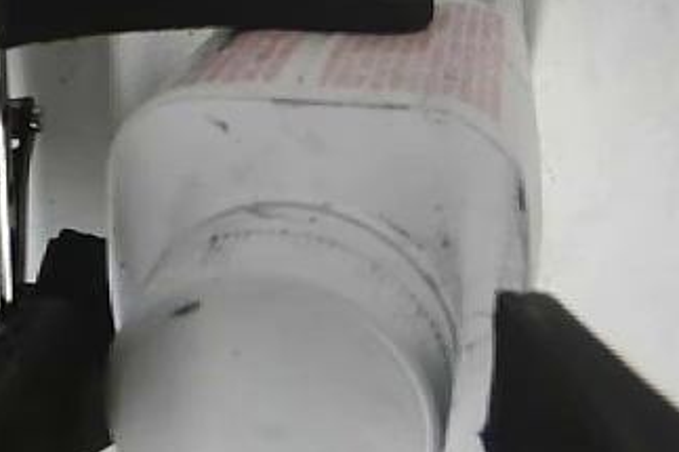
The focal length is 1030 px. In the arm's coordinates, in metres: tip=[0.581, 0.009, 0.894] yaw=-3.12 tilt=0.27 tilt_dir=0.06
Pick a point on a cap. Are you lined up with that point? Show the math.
Cap: pixel (272, 415)
Going straight down, the gripper lands at: (287, 370)
Offset right in the picture ≈ 0.001 m
Offset up in the picture ≈ 0.002 m
Picture right, in the arm's axes = (cos(yaw), sin(yaw)) = (cos(-3.12), sin(-3.12)) = (-1.000, -0.022)
Picture up, in the arm's axes = (-sin(yaw), cos(yaw)) = (0.022, -1.000)
Move = offset right * picture right + offset up * picture up = 0.001 * (-1.000, -0.022) + 0.002 * (0.022, -1.000) = (-0.001, -0.002) m
New position = tip + move = (0.581, 0.009) + (-0.001, -0.002) = (0.580, 0.007) m
Length of the move = sqrt((-0.001)^2 + (-0.002)^2) = 0.002 m
Lined up (within 0.02 m)? 0.002 < 0.02, so yes
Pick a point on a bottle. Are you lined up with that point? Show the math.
Bottle: pixel (322, 202)
Going straight down, the gripper lands at: (287, 370)
Offset right in the picture ≈ 0.001 m
Offset up in the picture ≈ 0.017 m
Picture right, in the arm's axes = (cos(yaw), sin(yaw)) = (cos(-3.12), sin(-3.12)) = (-1.000, -0.022)
Picture up, in the arm's axes = (-sin(yaw), cos(yaw)) = (0.022, -1.000)
Move = offset right * picture right + offset up * picture up = 0.001 * (-1.000, -0.022) + 0.017 * (0.022, -1.000) = (-0.001, -0.017) m
New position = tip + move = (0.581, 0.009) + (-0.001, -0.017) = (0.580, -0.008) m
Length of the move = sqrt((-0.001)^2 + (-0.017)^2) = 0.017 m
Lined up (within 0.02 m)? 0.017 < 0.02, so yes
